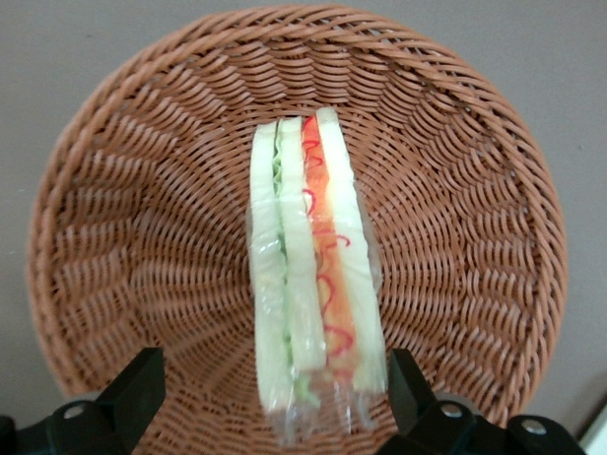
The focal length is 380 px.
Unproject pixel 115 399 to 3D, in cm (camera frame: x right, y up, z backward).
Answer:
(-5.6, -5.1, -11.3)

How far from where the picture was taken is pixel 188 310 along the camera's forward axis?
0.834 ft

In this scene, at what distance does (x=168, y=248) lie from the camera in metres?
0.25

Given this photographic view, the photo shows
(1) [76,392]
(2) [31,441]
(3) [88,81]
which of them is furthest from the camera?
(3) [88,81]

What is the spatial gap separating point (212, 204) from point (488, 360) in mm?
196

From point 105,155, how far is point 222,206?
7.1 cm

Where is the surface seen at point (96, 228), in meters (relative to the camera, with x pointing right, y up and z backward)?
(-0.123, -0.001, -0.228)

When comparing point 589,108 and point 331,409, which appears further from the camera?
point 589,108

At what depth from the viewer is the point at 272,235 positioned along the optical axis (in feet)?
0.54

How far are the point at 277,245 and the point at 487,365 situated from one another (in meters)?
0.16

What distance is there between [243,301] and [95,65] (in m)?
0.18

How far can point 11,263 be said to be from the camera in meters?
0.26

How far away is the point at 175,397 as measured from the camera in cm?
25.7

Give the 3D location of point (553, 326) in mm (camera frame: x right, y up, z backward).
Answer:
(138, -55, -207)

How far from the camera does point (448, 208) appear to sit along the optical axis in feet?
0.80

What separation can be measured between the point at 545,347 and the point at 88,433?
0.22 metres

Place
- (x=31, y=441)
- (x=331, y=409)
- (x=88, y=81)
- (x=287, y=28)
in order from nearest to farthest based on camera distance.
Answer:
(x=31, y=441)
(x=331, y=409)
(x=287, y=28)
(x=88, y=81)

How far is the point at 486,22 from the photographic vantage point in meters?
0.24

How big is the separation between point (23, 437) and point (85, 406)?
0.049ft

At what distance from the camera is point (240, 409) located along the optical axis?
266 mm

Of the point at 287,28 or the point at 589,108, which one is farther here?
the point at 589,108

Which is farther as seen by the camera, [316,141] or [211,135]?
[211,135]

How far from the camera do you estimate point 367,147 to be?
0.24 metres
